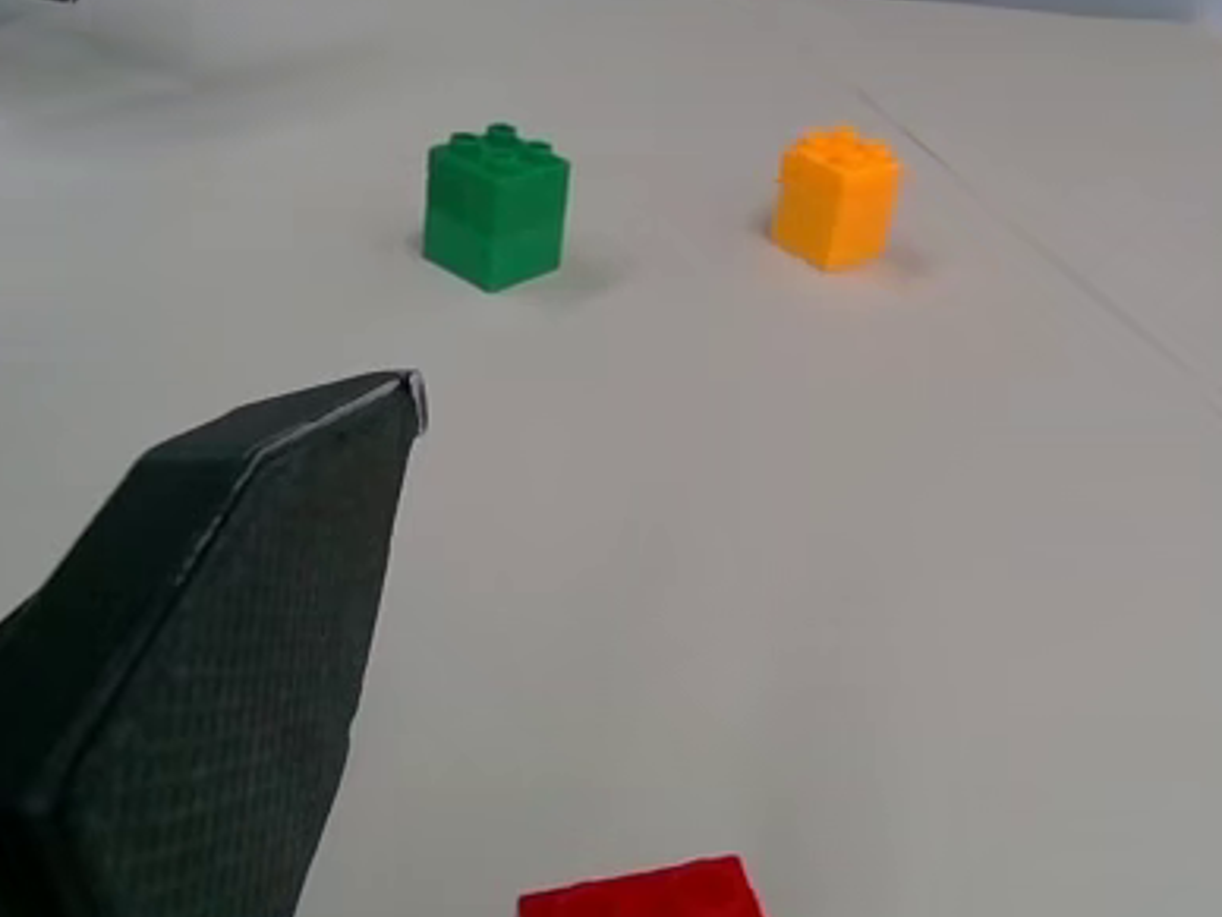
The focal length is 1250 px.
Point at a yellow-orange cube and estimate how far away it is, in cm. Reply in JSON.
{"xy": [842, 178], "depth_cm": 42.1}
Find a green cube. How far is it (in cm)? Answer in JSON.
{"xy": [499, 190], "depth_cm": 36.4}
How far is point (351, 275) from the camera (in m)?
0.368
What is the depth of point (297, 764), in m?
0.075
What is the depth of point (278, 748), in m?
0.073
